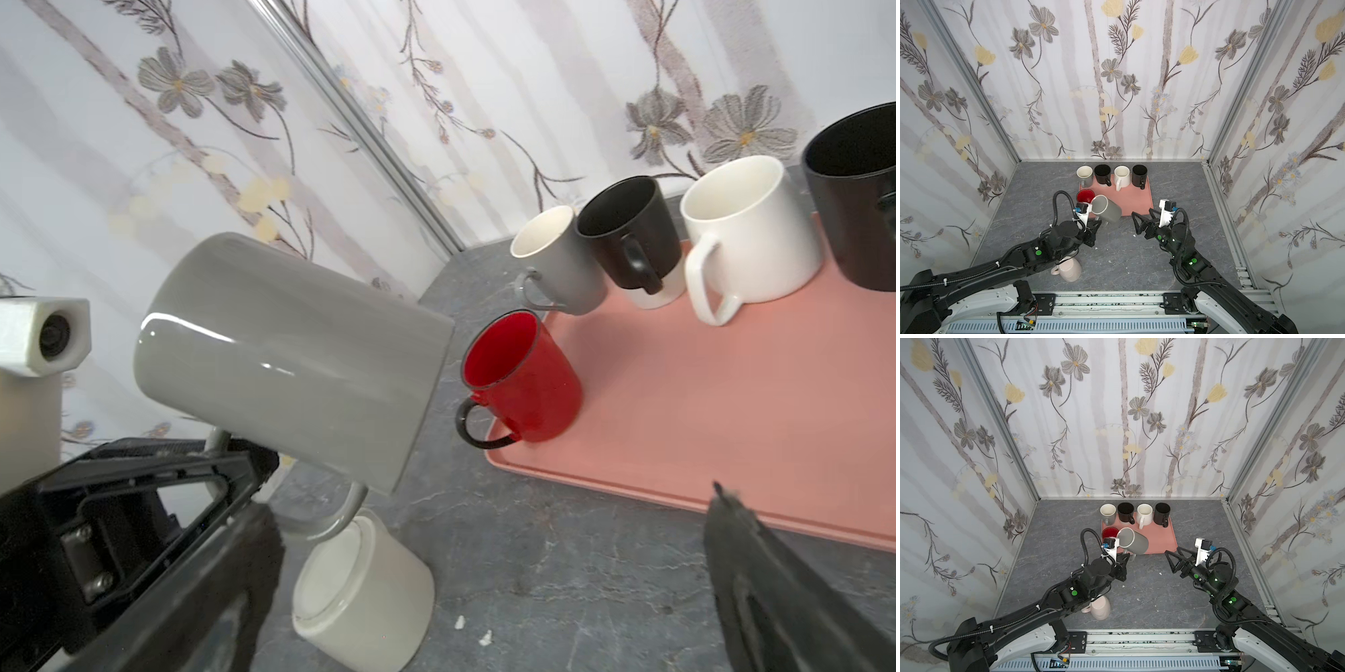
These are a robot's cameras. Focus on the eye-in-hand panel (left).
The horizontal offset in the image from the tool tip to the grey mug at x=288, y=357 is 7.8 cm to the left.
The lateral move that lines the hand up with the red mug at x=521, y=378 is 3.1 cm to the right.
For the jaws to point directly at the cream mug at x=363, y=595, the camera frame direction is down.
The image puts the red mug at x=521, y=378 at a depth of 38.3 cm.
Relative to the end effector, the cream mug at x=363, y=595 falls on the left.
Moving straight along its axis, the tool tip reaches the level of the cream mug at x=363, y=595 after 13.5 cm.
